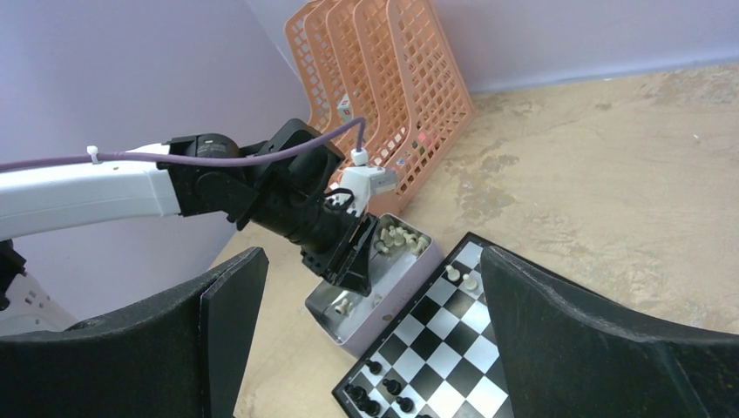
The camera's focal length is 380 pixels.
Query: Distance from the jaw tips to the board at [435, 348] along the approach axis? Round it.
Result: 7 centimeters
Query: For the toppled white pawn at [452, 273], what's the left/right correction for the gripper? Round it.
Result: 10 centimeters to the right
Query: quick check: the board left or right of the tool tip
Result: Right
